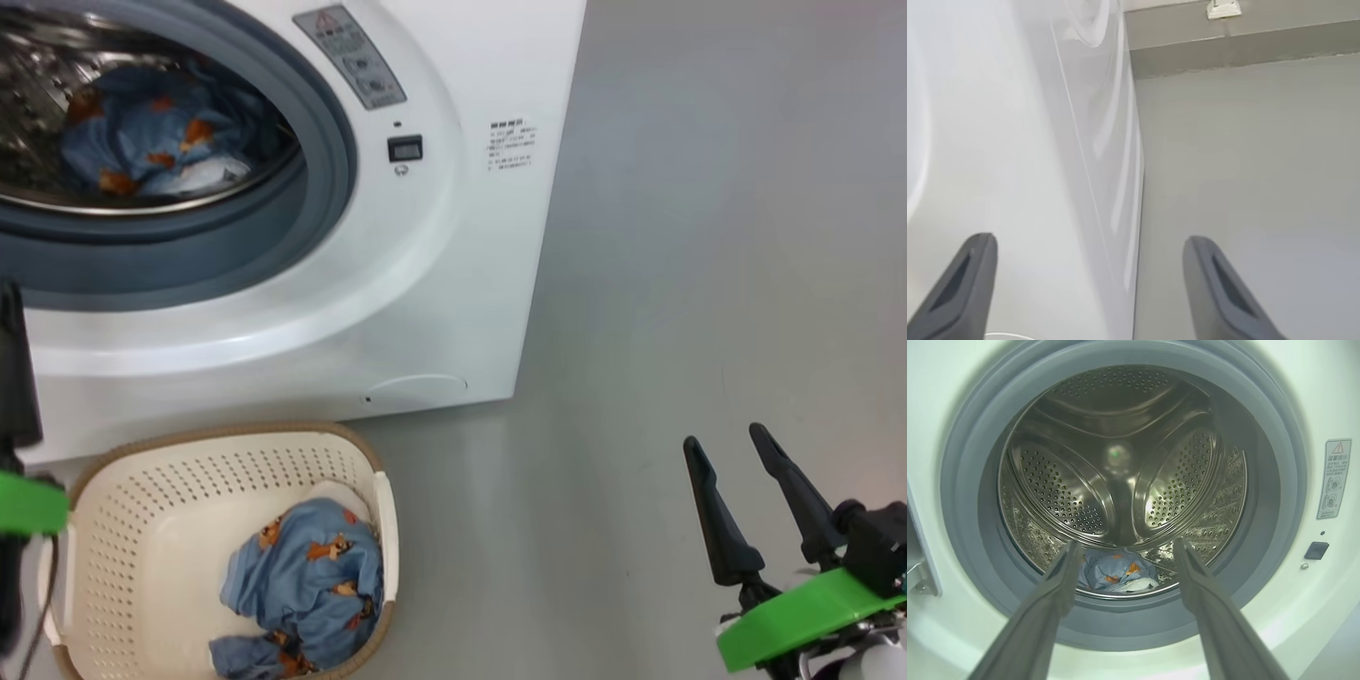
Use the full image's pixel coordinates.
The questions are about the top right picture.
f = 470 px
Q1. How far from the camera would you say pixel x=952, y=182 is (cm)?
A1. 31.1 cm.

Q2. How far back from the lens is pixel x=953, y=136 (cm)?
A2. 28.7 cm.

Q3. Need depth of pixel x=1306, y=188 from the camera. (Unit: cm)
A3. 69.9 cm.

Q4. Does the camera see pixel x=1047, y=141 at a greater distance than pixel x=1126, y=132? Answer yes or no.
A4. No.

Q5. What depth does the camera see pixel x=1015, y=193 at (cm)?
A5. 31.5 cm.

Q6. Now find how far pixel x=1303, y=336 is from pixel x=953, y=136. (Unit: cm)
A6. 42.4 cm.

